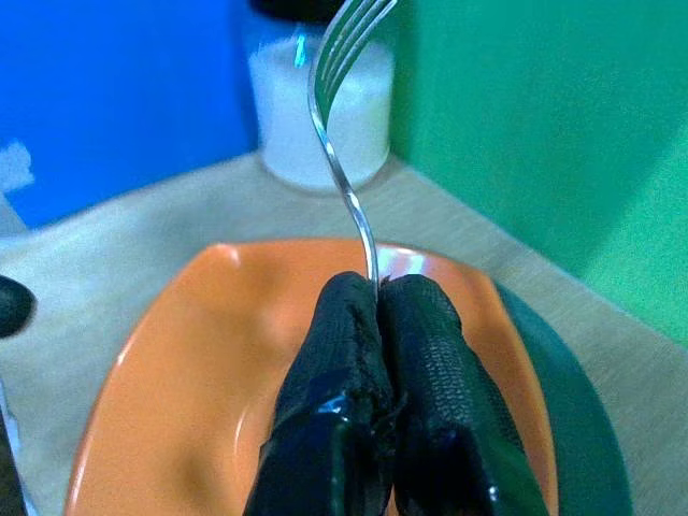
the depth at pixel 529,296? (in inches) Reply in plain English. 11.1 inches or so.
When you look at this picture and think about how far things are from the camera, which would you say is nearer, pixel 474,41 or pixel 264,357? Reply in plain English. Pixel 264,357.
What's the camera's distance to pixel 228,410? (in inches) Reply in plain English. It's about 8.4 inches away.
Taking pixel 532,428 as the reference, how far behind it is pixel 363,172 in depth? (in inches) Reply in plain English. Around 6.7 inches, I think.
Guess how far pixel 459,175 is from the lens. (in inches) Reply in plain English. Close to 13.0 inches.
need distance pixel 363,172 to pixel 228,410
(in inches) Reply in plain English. Close to 7.8 inches.
